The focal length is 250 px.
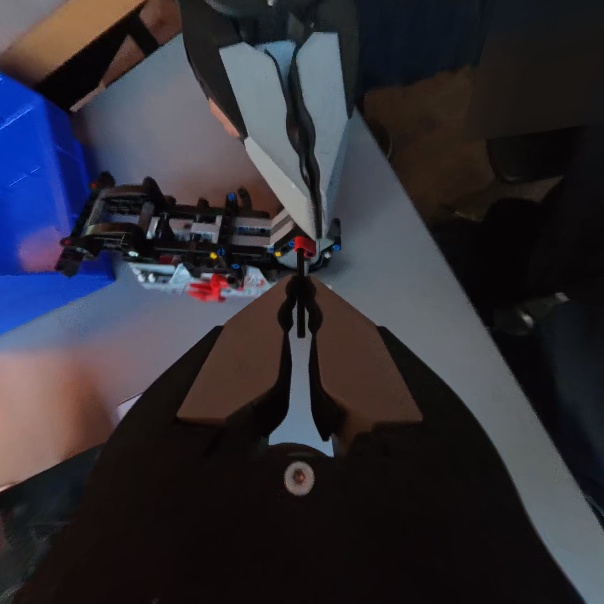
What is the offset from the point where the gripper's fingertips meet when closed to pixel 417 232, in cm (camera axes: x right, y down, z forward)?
(10.2, -4.6, 7.1)

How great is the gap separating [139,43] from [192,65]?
1.041 feet

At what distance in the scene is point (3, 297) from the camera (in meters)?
0.228

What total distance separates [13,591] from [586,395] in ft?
1.438

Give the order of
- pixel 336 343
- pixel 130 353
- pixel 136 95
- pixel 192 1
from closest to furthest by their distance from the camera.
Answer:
pixel 336 343 → pixel 192 1 → pixel 130 353 → pixel 136 95

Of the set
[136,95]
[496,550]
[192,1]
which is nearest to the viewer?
[496,550]

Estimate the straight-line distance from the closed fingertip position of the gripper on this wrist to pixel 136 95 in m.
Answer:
0.338

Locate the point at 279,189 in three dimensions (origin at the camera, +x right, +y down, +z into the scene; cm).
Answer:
(-1.3, -6.2, 14.0)

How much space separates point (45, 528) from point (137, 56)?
0.499m

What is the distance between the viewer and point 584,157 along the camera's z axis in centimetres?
19.5

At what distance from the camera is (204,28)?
12.0 centimetres

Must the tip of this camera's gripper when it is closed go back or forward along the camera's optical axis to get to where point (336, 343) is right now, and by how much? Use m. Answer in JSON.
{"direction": "back", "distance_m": 0.065}

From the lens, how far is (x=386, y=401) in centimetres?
6.9

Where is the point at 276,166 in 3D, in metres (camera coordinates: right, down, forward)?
(-0.013, -0.071, 0.133)

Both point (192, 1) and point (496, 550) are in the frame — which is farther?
point (192, 1)

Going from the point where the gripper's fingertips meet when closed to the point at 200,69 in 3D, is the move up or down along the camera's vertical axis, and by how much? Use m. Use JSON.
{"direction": "up", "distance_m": 0.097}

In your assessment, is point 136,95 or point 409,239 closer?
point 409,239

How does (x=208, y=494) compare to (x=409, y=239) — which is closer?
(x=208, y=494)

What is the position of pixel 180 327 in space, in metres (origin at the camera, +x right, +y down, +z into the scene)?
(-0.128, 0.027, 0.268)

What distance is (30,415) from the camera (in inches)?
11.96

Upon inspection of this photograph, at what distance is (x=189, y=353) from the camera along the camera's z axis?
0.274 ft

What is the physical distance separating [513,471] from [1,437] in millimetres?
546

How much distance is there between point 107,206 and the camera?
181 millimetres

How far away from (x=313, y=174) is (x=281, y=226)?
1.42 inches

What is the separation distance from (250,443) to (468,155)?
44.08 inches

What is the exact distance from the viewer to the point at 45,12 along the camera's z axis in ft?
0.802

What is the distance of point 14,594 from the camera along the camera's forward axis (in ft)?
0.550
